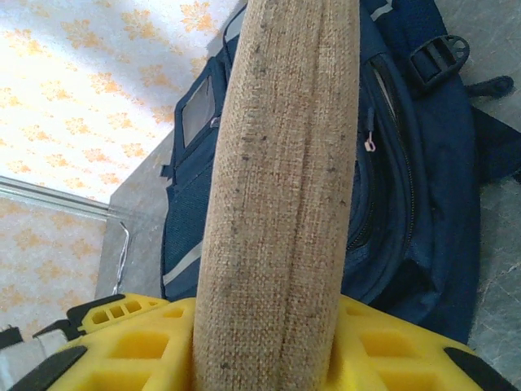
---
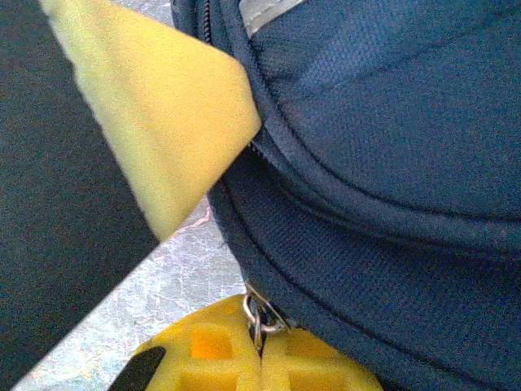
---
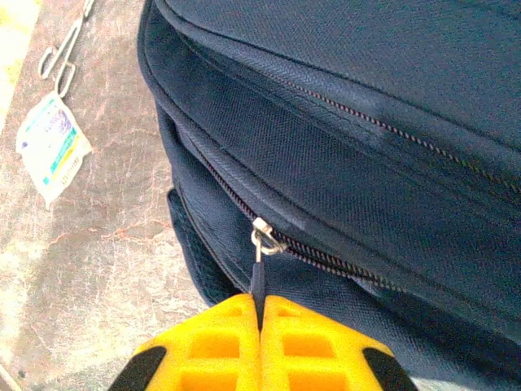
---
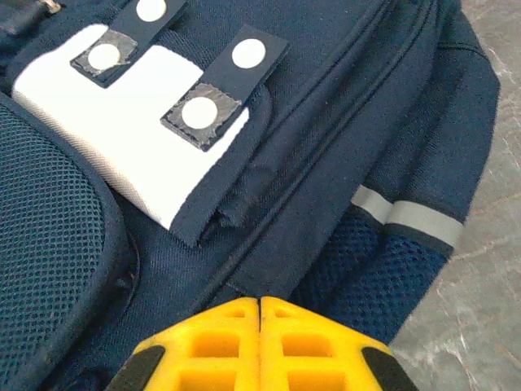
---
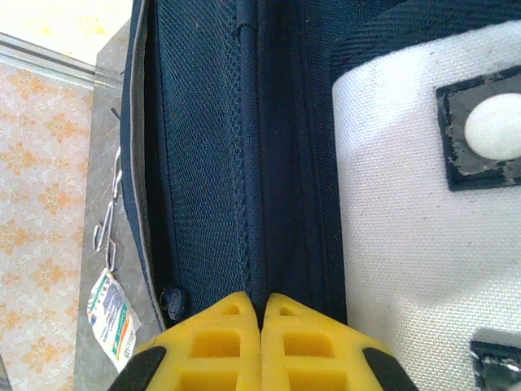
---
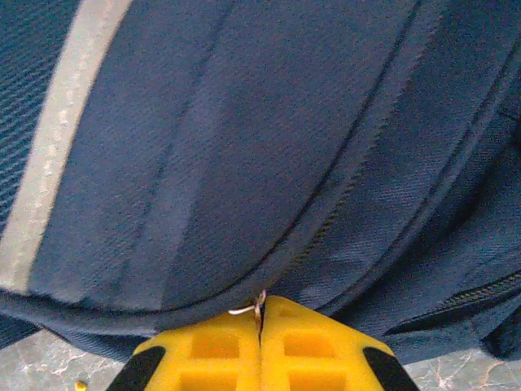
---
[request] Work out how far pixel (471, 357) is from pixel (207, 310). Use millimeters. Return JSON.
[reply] {"answer_mm": 151}
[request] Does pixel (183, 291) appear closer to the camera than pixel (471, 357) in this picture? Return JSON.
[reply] {"answer": true}
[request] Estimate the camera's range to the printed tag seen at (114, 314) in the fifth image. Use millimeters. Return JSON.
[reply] {"answer_mm": 426}
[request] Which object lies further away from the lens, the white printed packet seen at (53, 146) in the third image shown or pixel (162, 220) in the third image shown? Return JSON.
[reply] {"answer": "white printed packet seen at (53, 146) in the third image shown"}
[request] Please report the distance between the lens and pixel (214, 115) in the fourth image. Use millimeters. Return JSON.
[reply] {"answer_mm": 117}
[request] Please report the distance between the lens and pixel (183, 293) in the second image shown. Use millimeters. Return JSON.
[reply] {"answer_mm": 209}
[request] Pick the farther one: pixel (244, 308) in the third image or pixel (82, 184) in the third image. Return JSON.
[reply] {"answer": "pixel (82, 184) in the third image"}
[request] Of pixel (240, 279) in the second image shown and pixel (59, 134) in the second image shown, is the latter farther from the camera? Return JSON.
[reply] {"answer": false}
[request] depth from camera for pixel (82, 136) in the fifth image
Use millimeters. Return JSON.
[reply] {"answer_mm": 647}
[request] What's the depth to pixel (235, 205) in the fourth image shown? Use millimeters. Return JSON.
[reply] {"answer_mm": 107}
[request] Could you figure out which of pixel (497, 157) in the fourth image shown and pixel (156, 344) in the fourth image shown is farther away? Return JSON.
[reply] {"answer": "pixel (497, 157) in the fourth image shown"}
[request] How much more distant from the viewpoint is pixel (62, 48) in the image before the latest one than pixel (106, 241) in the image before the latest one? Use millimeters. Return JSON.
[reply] {"answer_mm": 111}
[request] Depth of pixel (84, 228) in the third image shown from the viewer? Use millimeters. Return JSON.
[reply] {"answer_mm": 324}
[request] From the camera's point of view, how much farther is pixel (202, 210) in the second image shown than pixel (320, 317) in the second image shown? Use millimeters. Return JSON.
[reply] {"answer_mm": 143}
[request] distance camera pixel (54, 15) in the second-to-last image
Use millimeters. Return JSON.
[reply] {"answer_mm": 500}
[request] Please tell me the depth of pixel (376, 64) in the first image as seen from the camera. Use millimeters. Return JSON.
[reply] {"answer_mm": 233}
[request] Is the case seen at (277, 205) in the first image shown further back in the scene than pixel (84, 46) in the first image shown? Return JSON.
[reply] {"answer": false}
